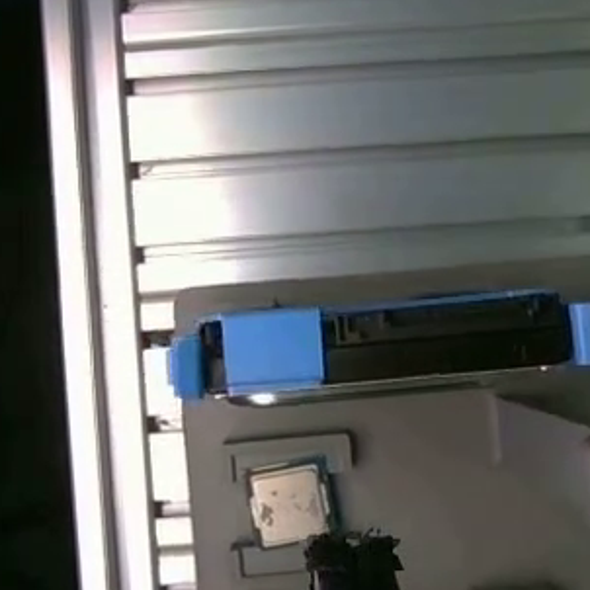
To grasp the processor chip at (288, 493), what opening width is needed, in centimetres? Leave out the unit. 3.5
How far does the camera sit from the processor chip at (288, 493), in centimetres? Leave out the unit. 34.1
